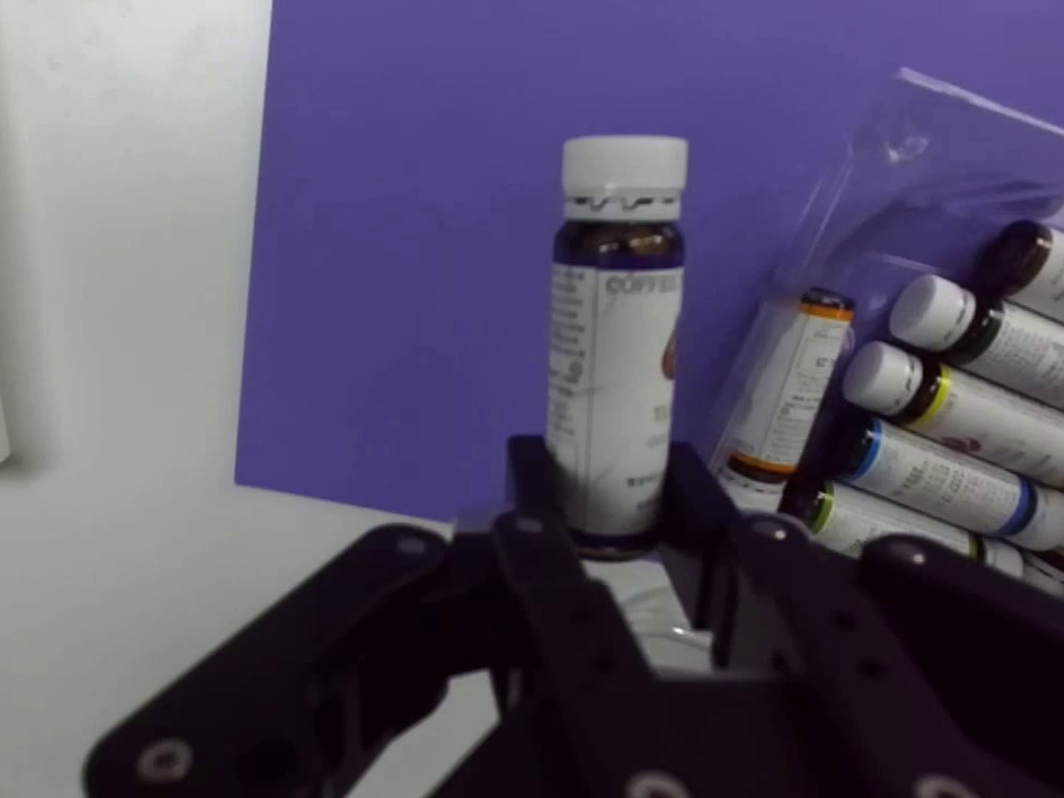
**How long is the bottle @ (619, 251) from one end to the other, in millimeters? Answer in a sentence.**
The longest side of the bottle @ (619, 251) is approximately 76 millimeters.

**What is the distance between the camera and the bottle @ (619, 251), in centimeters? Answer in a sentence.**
The estimated depth of the bottle @ (619, 251) from the camera is 13.9 centimeters.

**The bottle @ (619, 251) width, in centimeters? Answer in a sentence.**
To fit around the bottle @ (619, 251), the fingers should spread 2.2 centimeters.

